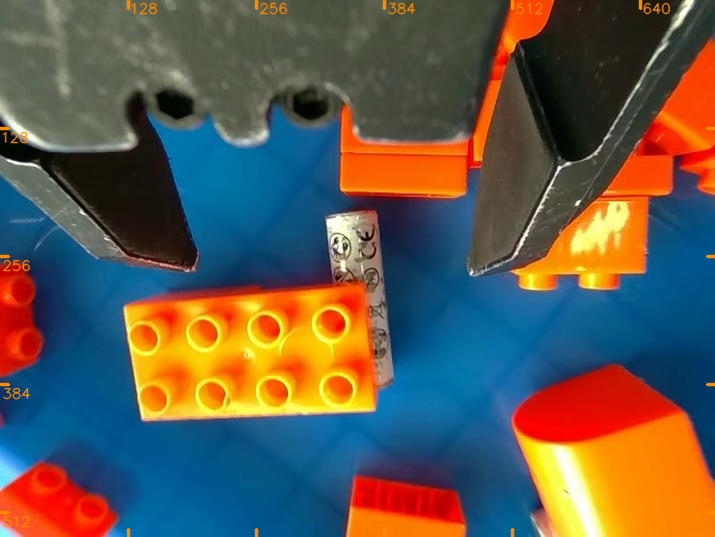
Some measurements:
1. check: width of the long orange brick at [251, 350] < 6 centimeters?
yes
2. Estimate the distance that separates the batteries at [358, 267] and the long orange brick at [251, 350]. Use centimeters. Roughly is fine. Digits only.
3
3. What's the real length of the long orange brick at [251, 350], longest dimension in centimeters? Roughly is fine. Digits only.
6
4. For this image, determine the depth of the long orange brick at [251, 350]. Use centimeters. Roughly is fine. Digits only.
10
